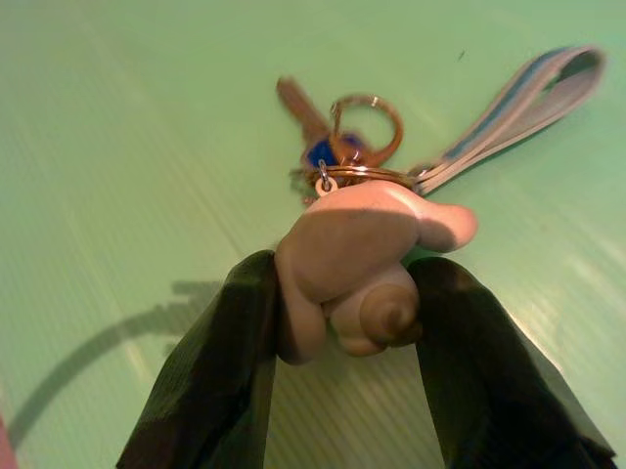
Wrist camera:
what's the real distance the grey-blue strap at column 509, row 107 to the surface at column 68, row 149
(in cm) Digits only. 16.4
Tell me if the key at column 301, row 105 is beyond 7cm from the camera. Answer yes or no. yes
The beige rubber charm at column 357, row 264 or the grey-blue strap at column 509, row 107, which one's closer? beige rubber charm
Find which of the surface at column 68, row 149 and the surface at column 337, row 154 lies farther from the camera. surface at column 68, row 149
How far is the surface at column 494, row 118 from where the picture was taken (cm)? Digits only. 12.2
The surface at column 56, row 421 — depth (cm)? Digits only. 11.8
